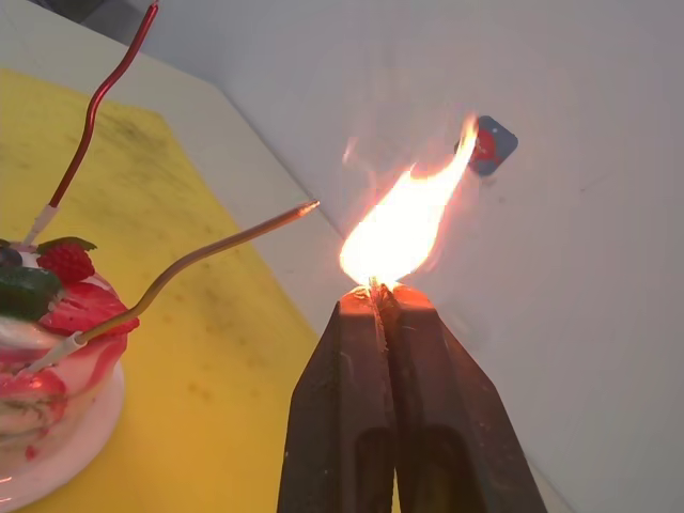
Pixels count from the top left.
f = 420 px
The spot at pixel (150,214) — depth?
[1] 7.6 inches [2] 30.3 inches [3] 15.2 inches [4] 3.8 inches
[3] 15.2 inches

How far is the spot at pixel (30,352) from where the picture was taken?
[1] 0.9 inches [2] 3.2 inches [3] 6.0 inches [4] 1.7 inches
[3] 6.0 inches

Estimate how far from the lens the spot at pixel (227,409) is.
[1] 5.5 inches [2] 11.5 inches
[2] 11.5 inches

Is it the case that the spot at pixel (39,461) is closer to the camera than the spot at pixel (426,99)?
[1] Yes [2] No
[1] Yes

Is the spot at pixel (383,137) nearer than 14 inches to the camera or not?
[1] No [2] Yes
[1] No

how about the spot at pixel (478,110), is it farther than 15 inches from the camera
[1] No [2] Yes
[2] Yes

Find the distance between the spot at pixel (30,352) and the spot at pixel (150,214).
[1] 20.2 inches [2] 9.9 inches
[2] 9.9 inches

